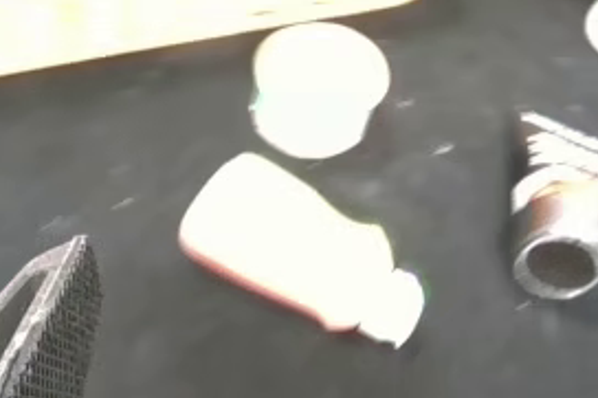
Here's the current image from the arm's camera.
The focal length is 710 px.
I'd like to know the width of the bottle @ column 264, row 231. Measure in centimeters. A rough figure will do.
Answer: 5 centimeters.
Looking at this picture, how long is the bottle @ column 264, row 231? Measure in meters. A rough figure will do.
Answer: 0.11 meters.
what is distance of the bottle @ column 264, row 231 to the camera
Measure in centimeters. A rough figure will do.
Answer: 32 centimeters.
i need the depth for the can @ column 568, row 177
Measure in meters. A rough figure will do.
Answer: 0.36 meters.
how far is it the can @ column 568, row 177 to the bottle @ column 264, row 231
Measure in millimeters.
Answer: 159 millimeters.
